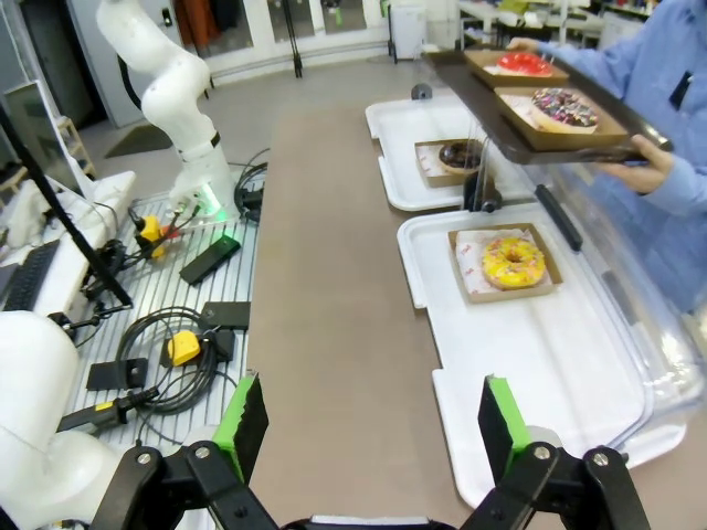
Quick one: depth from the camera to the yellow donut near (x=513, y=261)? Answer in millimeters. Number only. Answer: 550
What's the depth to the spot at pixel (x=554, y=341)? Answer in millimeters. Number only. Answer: 478
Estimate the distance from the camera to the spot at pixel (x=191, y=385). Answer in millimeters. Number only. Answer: 659
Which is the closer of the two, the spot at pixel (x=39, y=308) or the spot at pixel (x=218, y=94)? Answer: spot at pixel (x=39, y=308)
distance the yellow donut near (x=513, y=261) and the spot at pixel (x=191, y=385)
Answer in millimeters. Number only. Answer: 576
